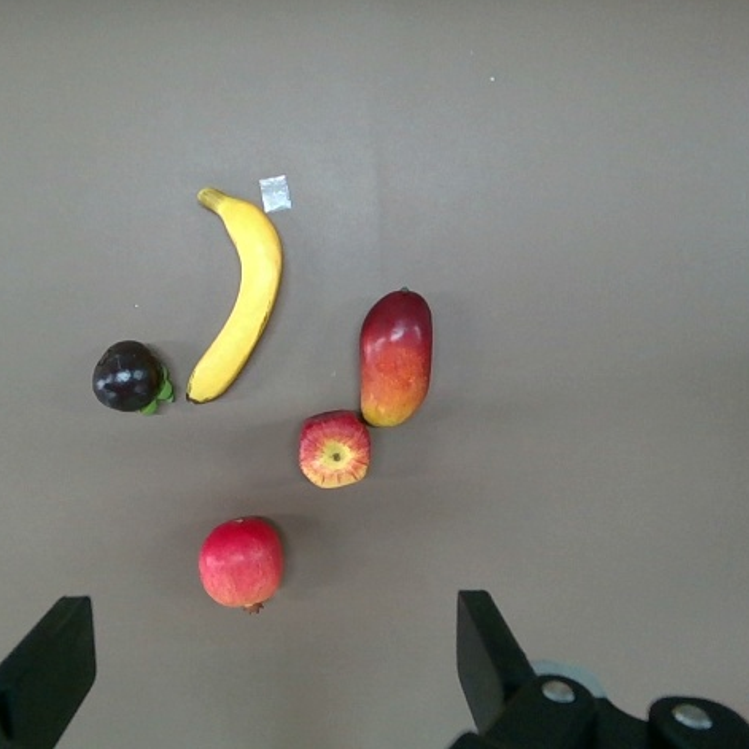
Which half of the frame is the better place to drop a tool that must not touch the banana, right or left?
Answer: right
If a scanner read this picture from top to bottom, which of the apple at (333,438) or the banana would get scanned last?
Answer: the apple
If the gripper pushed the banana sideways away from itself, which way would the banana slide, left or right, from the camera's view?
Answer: left
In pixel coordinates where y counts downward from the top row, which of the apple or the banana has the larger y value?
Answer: the apple
